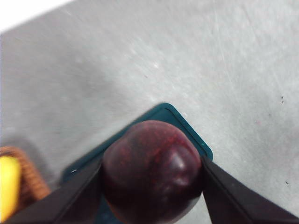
From the fingertips, the distance to the plum located at column 152, row 175 comes to 2.6 cm.
With the gripper as reference, the tray located at column 187, row 125 sits to the right.
The approach depth from the fingertips to the tray located at column 187, row 125 is about 31.3 cm.
